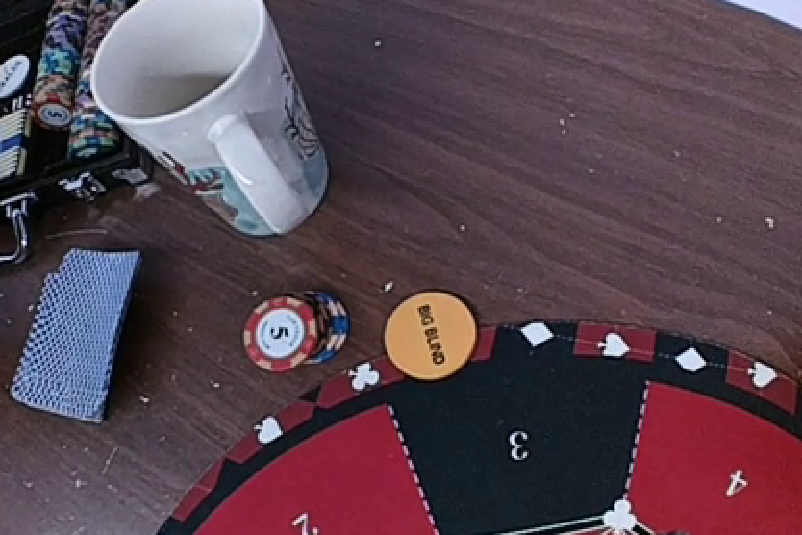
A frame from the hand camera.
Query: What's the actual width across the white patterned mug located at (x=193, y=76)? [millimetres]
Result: roughly 77 millimetres
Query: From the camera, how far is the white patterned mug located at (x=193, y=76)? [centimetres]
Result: Its depth is about 34.3 centimetres.
